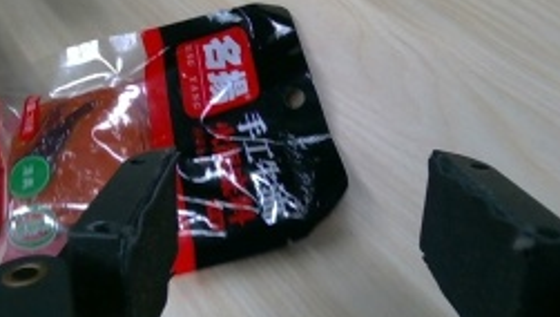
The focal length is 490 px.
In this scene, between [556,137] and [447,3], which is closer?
[556,137]

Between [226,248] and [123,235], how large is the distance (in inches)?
3.93

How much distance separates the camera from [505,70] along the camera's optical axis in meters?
0.195

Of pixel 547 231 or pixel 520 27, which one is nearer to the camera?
pixel 547 231

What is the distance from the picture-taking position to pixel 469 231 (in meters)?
0.086

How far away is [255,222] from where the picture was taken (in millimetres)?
171

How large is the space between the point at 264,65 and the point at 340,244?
8.0 cm

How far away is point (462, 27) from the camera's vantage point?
0.207m

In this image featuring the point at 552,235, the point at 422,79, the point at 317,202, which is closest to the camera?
the point at 552,235

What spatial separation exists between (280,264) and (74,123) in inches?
3.80

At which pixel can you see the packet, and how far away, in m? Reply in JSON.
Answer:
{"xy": [161, 137], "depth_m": 0.188}

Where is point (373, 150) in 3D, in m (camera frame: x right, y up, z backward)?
(0.036, 0.003, -0.188)

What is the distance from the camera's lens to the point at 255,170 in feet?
0.591

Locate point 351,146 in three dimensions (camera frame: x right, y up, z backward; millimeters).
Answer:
(27, 5, -190)

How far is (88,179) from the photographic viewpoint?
0.581ft

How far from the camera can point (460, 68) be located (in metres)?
0.198

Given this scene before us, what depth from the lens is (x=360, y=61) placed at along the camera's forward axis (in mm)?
207

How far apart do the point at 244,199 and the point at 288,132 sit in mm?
32
